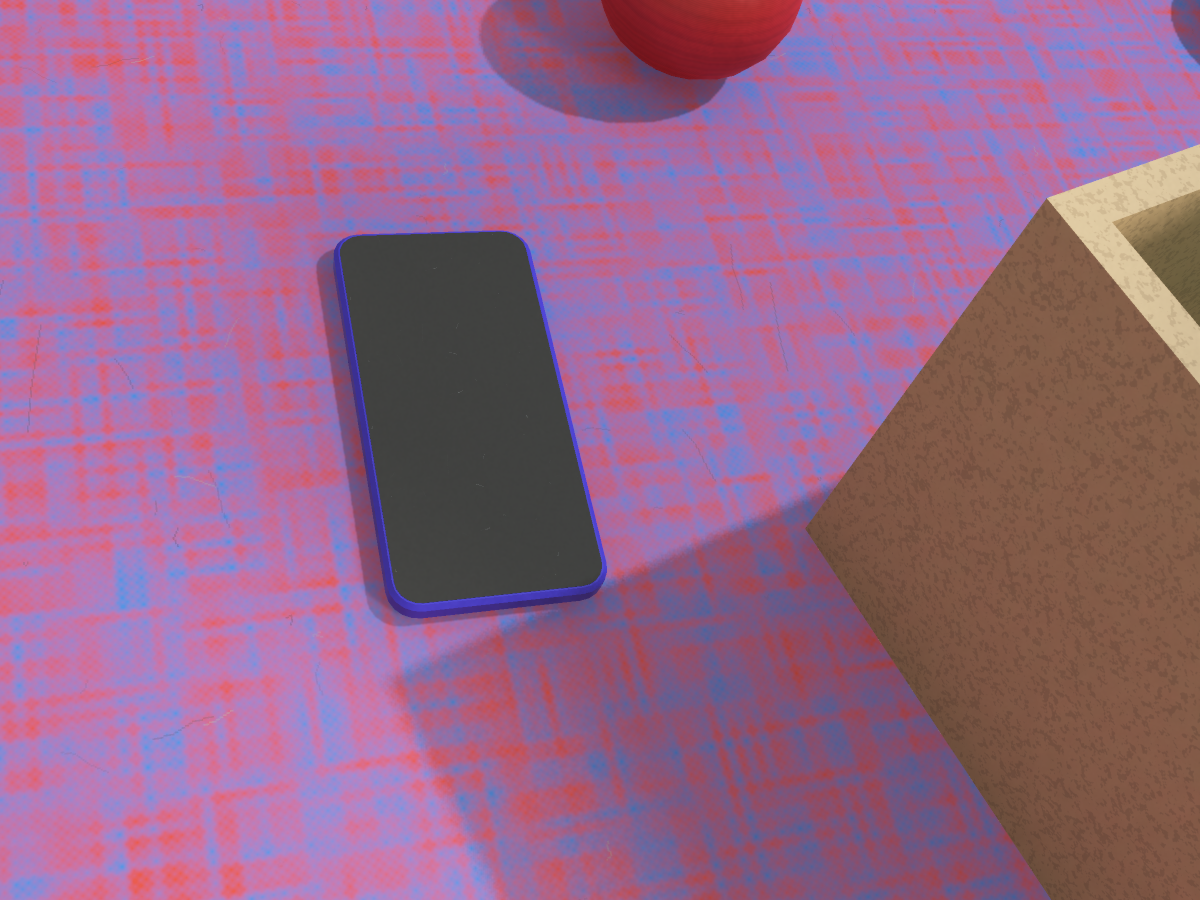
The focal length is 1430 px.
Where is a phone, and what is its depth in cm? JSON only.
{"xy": [464, 425], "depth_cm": 46.5}
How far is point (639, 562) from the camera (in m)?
0.463
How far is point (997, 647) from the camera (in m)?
0.416
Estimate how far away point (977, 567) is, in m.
0.412
